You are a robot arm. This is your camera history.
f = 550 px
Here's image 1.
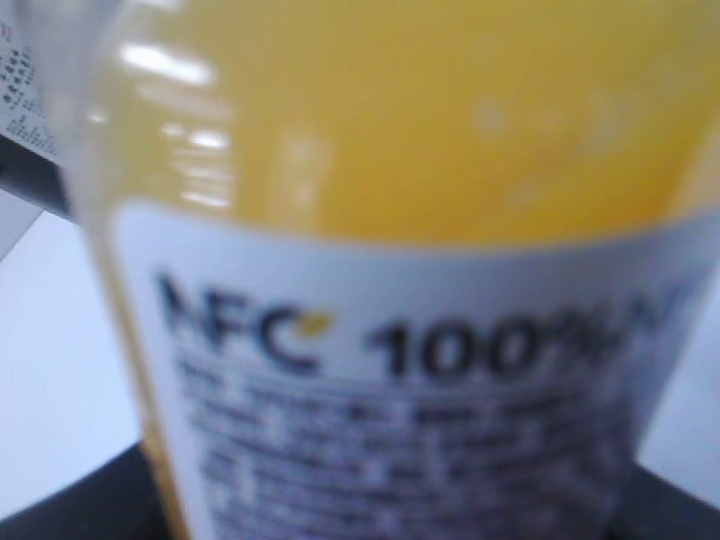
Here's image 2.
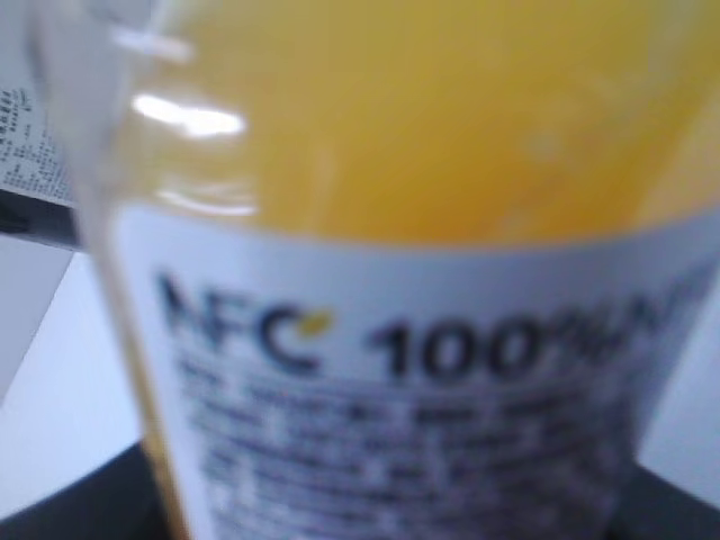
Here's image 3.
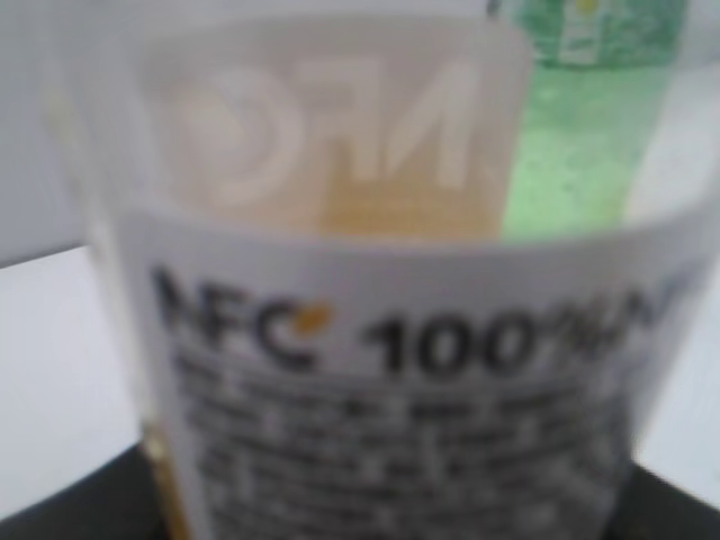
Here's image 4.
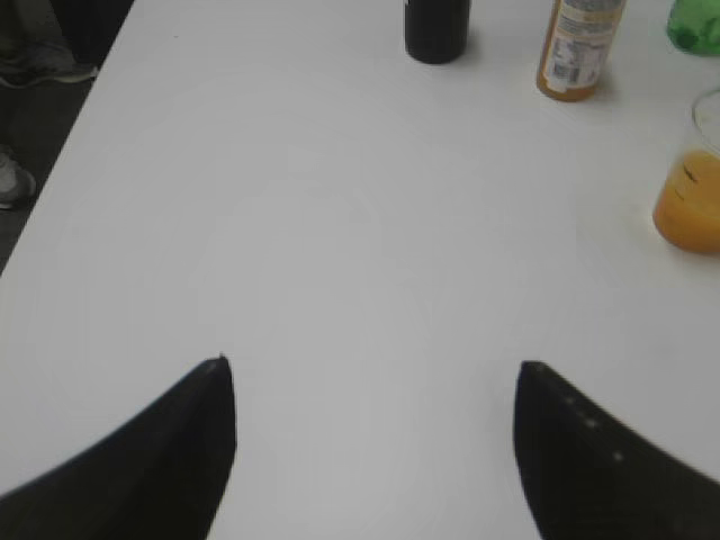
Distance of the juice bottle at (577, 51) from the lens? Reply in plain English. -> The estimated depth of the juice bottle at (577, 51) from the camera is 17.6 in.
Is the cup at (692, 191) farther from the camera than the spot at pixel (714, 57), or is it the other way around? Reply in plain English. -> Checking the cup at (692, 191) against the spot at pixel (714, 57), the farther from the camera turns out to be the spot at pixel (714, 57).
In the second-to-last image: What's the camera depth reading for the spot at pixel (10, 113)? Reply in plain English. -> From the lens, the spot at pixel (10, 113) is about 9.1 in away.
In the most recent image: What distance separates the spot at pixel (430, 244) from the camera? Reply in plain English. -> The camera is separated from the spot at pixel (430, 244) by 16.0 in.
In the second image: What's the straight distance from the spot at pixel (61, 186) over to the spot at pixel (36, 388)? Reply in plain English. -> The vector from the spot at pixel (61, 186) to the spot at pixel (36, 388) has a length of 11.5 in.
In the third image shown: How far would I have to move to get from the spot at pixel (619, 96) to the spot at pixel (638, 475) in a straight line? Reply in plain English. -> The straight-line distance between the spot at pixel (619, 96) and the spot at pixel (638, 475) is 4.6 in.
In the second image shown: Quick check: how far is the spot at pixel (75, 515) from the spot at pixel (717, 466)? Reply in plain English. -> The spot at pixel (75, 515) and the spot at pixel (717, 466) sit about 6.0 in from each other.
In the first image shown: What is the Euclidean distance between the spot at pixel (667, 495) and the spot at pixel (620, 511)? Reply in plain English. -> The spot at pixel (667, 495) and the spot at pixel (620, 511) are 0.4 in apart.
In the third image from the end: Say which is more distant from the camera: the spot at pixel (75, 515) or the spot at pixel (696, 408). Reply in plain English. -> Of the spot at pixel (75, 515) and the spot at pixel (696, 408), the more distant from the viewpoint is the spot at pixel (696, 408).
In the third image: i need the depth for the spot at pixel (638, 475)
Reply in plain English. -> The camera depth at the spot at pixel (638, 475) is 3.0 in.
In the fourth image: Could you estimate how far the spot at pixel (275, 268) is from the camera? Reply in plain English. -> The spot at pixel (275, 268) has a depth from the camera of 15.8 in.
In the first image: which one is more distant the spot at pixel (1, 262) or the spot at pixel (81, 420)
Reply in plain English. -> Of the spot at pixel (1, 262) and the spot at pixel (81, 420), the one with the larger depth is the spot at pixel (1, 262).
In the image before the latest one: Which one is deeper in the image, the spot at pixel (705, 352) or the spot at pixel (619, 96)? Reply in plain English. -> Of the spot at pixel (619, 96) and the spot at pixel (705, 352), the one with the larger depth is the spot at pixel (705, 352).
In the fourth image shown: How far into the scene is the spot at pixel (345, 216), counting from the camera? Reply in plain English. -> The spot at pixel (345, 216) has a depth from the camera of 16.8 in.
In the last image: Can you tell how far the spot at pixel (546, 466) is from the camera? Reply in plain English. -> The z-distance from the camera to the spot at pixel (546, 466) is 3.9 in.
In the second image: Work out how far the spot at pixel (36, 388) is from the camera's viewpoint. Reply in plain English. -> The spot at pixel (36, 388) sits 17.3 in from the camera.
